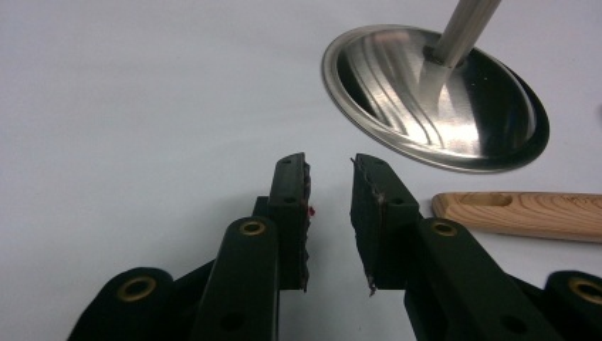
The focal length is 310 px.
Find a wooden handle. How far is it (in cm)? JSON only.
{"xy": [558, 216], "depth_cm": 12.3}
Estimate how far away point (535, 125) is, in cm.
18.6
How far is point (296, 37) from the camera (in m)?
0.220
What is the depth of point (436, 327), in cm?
6.1
